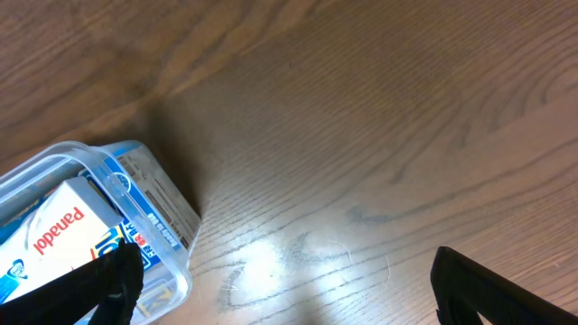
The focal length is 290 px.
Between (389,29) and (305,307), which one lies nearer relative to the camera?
(389,29)

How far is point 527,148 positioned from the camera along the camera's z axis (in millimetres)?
295

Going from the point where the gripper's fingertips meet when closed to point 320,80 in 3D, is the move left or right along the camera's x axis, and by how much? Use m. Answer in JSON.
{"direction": "right", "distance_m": 0.031}

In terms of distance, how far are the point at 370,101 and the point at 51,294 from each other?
26.4 cm

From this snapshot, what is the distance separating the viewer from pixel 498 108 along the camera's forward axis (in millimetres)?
284

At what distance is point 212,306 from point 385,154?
24.5cm

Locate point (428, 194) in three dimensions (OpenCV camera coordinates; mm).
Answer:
(147, 34, 301)

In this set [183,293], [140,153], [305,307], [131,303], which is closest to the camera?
[131,303]

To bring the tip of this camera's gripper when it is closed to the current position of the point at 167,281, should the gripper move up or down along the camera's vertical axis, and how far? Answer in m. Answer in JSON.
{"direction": "down", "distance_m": 0.061}

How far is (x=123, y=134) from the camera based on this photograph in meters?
0.27

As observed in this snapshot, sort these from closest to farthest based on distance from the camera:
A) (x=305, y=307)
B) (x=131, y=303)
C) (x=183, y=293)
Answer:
(x=131, y=303) < (x=183, y=293) < (x=305, y=307)

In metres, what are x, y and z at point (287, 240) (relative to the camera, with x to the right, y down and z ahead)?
(0.001, 0.082, 0.305)

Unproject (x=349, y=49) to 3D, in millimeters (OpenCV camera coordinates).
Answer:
(57, -101, 264)

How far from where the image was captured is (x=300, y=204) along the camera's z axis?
0.30 m

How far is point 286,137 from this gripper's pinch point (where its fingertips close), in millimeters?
194

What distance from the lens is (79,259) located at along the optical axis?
9.07 inches

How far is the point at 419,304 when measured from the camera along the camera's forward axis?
332 mm

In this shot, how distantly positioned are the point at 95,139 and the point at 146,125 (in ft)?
0.17

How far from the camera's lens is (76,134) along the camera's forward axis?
0.882 feet

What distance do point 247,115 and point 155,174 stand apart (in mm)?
98

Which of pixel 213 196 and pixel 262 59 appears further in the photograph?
pixel 213 196

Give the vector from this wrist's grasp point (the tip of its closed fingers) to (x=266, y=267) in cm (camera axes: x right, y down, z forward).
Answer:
(-2.0, 7.8, 21.6)

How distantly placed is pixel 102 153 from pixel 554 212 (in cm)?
43.4

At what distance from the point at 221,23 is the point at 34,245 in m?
0.23

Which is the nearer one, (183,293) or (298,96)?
(183,293)

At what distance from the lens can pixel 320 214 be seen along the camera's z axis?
0.984ft

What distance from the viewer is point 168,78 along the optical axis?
26.2 centimetres
